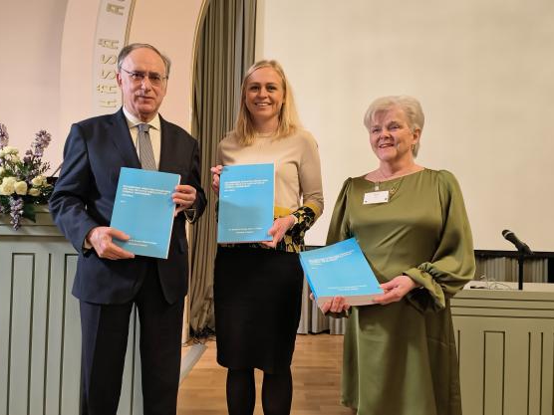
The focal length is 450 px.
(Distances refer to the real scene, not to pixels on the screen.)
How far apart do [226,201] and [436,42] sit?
3.68 metres

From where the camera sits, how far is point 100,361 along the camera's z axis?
1.35m

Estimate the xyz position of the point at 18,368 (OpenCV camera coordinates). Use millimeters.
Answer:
(-1068, 666, 1823)

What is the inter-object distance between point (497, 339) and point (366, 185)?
3.20 ft

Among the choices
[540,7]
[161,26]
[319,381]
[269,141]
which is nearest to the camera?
[269,141]

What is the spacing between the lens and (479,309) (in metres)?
1.95

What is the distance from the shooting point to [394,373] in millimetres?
1413

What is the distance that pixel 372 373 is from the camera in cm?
142

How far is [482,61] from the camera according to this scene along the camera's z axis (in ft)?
14.3

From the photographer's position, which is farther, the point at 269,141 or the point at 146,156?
the point at 269,141

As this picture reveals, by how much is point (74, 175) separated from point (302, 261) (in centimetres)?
75

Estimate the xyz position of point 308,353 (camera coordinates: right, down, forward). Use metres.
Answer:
(0.26, 1.22, 3.76)

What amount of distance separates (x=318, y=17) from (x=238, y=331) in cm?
365

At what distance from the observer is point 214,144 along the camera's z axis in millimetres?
4329

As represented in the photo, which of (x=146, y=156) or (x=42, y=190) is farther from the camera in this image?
(x=42, y=190)

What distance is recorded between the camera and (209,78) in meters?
4.26

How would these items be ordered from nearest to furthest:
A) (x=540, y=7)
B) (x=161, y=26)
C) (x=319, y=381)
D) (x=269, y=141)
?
(x=269, y=141) < (x=319, y=381) < (x=161, y=26) < (x=540, y=7)

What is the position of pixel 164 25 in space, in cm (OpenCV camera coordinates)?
(-92, -150, 367)

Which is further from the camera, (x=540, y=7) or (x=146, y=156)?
(x=540, y=7)

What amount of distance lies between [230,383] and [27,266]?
973mm

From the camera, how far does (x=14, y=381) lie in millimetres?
1822

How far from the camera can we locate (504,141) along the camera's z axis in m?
4.33

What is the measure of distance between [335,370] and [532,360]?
164 cm
